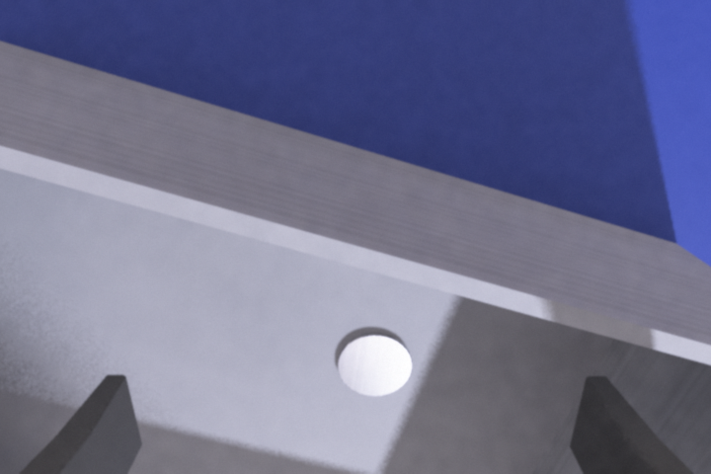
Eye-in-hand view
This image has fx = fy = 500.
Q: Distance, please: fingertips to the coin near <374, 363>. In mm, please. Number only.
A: 50
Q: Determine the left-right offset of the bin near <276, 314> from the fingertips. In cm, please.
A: 2.4 to the left
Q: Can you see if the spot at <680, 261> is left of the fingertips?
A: No.
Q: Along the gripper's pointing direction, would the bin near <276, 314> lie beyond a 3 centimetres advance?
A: Yes.
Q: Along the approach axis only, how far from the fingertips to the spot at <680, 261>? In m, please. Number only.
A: 0.031
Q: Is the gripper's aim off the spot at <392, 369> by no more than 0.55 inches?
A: No.
